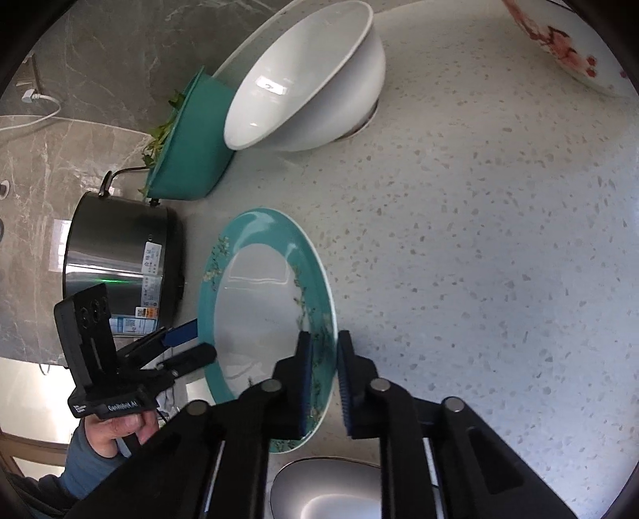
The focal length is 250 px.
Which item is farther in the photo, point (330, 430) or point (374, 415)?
point (330, 430)

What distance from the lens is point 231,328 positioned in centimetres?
20.8

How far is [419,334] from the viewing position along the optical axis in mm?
102

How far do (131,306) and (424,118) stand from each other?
38.1 centimetres

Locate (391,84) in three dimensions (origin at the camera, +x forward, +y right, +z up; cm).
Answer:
(12.0, 4.7, 12.6)

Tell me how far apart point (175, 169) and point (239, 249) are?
0.421 feet

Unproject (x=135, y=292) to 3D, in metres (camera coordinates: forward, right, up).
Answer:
(0.266, -0.252, -0.021)

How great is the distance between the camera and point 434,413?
0.067 metres

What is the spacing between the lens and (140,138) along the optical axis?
402mm

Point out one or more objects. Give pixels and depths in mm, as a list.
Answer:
- dark cooking pot (119, 255): 245 mm

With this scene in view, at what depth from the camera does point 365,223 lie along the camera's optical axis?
12.8 centimetres

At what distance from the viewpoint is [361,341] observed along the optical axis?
0.123 meters

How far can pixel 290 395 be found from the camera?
7.8 centimetres

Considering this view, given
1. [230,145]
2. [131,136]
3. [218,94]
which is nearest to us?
[230,145]

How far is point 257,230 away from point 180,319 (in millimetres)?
253

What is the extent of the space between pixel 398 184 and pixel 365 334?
0.079 metres

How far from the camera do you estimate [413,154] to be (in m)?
0.110

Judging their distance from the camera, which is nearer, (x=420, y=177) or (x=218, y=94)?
(x=420, y=177)
